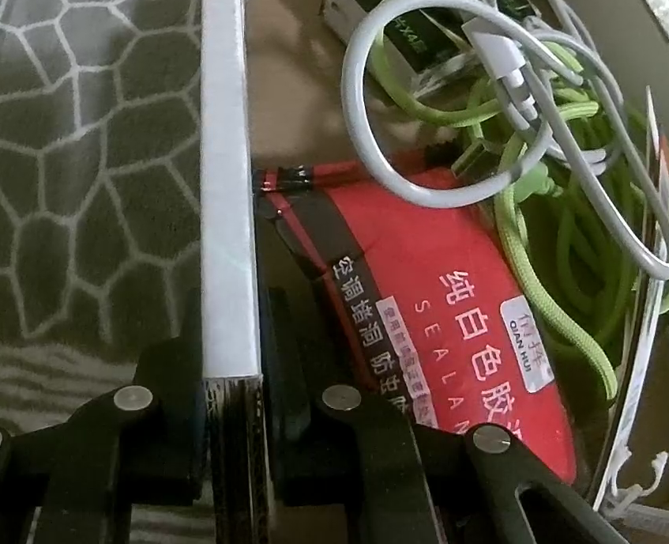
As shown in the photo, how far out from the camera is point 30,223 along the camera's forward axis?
0.453ft

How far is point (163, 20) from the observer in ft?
0.548

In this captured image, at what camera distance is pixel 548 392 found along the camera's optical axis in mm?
103

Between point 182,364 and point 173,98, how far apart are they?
0.112m

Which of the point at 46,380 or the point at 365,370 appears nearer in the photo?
the point at 365,370

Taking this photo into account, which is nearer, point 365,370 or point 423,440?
point 423,440

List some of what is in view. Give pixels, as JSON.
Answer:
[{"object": "white cable", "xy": [445, 186]}]

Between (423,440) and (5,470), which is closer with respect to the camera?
(5,470)

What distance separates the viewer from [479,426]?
81 millimetres

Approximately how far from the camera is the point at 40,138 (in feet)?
0.478

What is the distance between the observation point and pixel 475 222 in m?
0.113

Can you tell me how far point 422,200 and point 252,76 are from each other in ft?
0.308

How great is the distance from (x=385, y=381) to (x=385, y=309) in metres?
0.015

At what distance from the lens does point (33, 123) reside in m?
0.147

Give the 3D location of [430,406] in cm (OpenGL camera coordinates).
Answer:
(2.1, -2.8, -9.8)

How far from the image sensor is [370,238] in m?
0.110

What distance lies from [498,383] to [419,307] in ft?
0.081

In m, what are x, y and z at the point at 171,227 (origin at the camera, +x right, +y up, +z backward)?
(-0.051, 0.014, -0.147)
